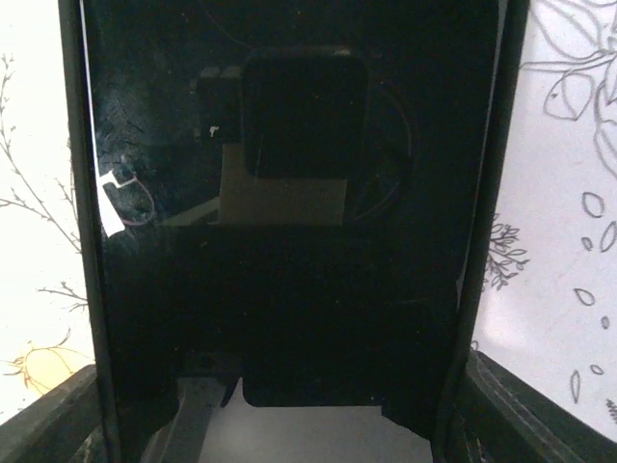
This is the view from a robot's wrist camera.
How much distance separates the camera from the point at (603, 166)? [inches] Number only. 3.6
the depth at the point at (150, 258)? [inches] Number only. 3.3
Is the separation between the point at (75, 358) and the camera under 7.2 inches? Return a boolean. true
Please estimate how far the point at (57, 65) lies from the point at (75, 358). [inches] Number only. 2.5
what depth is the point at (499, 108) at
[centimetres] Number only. 8.5
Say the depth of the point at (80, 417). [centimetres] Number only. 7.2
